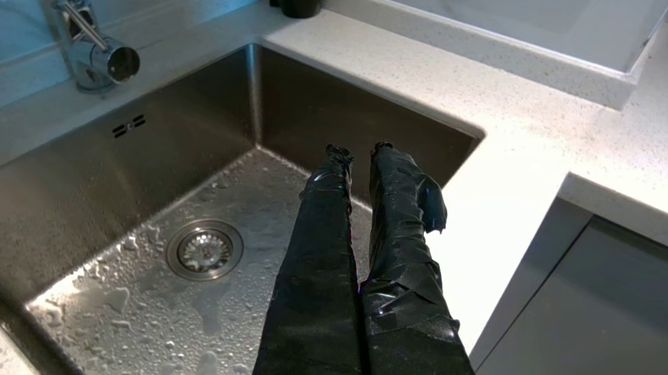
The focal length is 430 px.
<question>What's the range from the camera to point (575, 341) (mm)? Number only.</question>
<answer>671</answer>
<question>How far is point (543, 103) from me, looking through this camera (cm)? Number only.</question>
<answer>60.3</answer>
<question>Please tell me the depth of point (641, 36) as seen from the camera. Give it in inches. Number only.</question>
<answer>22.3</answer>
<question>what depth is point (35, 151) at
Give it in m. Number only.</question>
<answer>0.475</answer>
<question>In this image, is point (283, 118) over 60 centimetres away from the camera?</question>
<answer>yes</answer>
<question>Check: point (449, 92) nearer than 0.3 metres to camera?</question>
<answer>no</answer>
